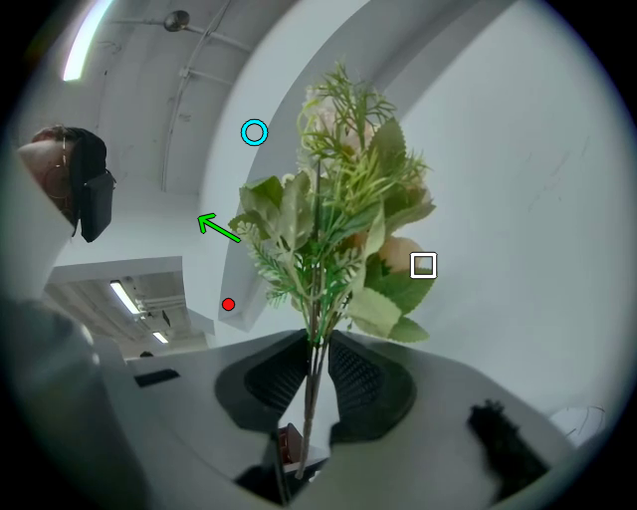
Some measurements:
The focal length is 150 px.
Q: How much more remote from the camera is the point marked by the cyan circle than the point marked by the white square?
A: Approx. 79mm.
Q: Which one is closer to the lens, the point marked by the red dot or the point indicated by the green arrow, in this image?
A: The point marked by the red dot.
